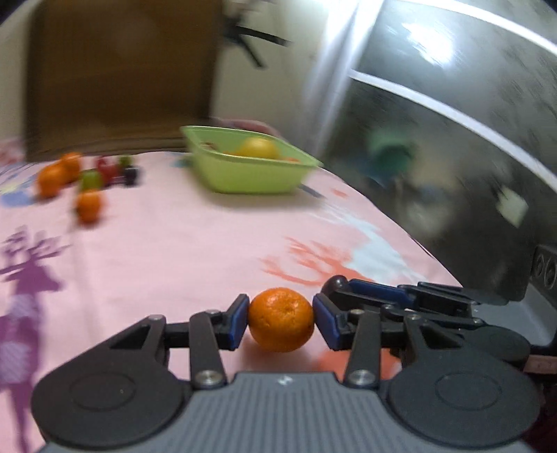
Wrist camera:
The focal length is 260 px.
> Compare the depth of point 177,113 and point 132,243; which is closer to the camera?
point 132,243
> What's the z-distance of point 343,271 from the camera?
0.256 m
> What's the z-distance of point 363,193 from the camera?
0.613 m
> Estimate the extra distance from the camera to point 445,127 compared with point 206,259.
0.212 m
> Find the distance between point 70,256 and the camera.
0.151 m
